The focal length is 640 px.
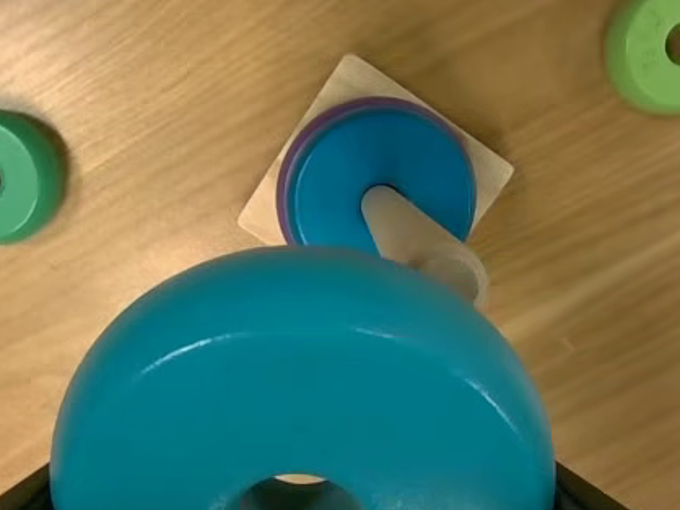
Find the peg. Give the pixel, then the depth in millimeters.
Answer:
[425, 241], 111 millimeters

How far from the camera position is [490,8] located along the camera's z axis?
0.894 feet

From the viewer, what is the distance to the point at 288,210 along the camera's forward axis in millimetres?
226

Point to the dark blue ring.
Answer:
[360, 172]

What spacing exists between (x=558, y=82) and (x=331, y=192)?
0.123m

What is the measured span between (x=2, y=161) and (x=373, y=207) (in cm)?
16.8

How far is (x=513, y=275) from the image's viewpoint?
29.4 centimetres

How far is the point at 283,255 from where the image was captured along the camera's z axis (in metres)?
0.074

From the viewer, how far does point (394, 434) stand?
6.9 cm

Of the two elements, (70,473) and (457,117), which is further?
(457,117)

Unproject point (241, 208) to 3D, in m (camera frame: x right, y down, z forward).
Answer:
(-0.044, -0.021, 0.284)

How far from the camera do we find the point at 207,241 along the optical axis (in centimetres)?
28.6

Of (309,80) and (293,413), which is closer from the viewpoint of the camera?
(293,413)

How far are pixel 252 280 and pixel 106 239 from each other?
0.236m

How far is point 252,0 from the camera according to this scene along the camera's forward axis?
0.880 feet

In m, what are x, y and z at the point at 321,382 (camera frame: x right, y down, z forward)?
(-0.002, 0.013, 0.067)

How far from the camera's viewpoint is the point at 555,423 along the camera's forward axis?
30.8 centimetres

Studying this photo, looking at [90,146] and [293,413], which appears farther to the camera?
[90,146]

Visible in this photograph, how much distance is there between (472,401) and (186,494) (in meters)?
0.034

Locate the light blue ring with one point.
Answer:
[308, 343]
